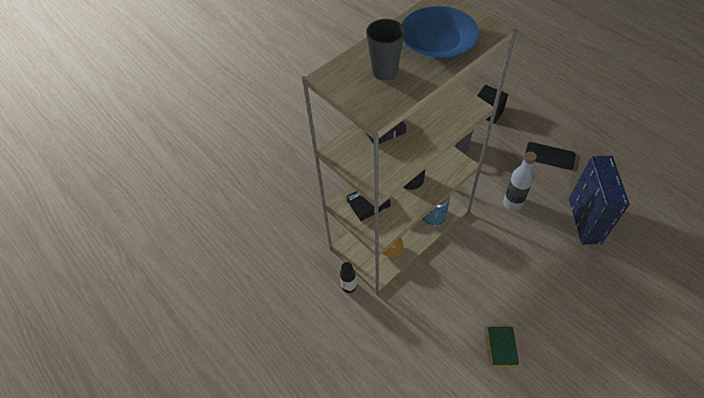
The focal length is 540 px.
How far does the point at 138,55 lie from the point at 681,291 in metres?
2.008

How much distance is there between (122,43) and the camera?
2140mm

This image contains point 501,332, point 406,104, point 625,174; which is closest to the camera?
point 406,104

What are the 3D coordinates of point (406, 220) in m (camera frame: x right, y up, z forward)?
(0.136, -0.053, 1.351)

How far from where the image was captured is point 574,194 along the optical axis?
1.602 metres

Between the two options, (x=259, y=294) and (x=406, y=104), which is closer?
(x=406, y=104)

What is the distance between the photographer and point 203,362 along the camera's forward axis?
1415mm

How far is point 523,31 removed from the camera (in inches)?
81.73

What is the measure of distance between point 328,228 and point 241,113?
0.661 meters

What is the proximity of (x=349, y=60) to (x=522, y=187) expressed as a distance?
73.2cm

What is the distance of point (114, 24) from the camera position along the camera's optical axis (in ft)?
7.244

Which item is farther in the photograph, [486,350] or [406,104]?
[486,350]

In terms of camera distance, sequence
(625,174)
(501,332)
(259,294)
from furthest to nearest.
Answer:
(625,174) > (259,294) > (501,332)

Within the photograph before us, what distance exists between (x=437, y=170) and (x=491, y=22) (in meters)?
0.451

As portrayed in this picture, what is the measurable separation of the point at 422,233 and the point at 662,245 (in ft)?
2.258

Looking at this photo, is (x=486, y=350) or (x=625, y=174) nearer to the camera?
(x=486, y=350)

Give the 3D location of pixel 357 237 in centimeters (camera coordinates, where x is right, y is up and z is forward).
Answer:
(1.3, -9.6, 133.9)

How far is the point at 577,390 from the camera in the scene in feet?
4.380

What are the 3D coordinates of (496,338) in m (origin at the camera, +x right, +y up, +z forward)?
(0.371, -0.360, 1.388)

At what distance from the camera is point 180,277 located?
155.6cm

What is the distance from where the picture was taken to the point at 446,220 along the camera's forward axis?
1.604m

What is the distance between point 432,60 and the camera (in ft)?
3.374

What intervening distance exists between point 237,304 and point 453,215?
677mm
